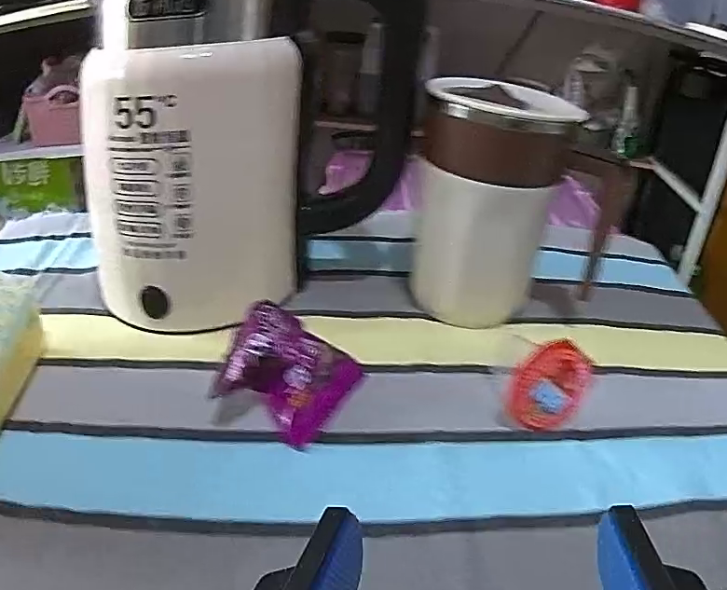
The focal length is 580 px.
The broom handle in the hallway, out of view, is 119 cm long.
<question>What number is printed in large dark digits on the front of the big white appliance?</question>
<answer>The number 55 is printed on it, followed by a degrees Celsius sign.</answer>
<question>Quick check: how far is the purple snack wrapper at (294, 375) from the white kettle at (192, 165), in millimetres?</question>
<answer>About 120 millimeters.</answer>
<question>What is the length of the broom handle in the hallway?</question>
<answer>The broom handle is 119 cm long.</answer>
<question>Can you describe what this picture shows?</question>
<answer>A robot gripper's two blue-and-black fingertips point toward a table where a kettle, a two-tone mug, a purple wrapped item and a small red item sit in front of cluttered shelves.</answer>
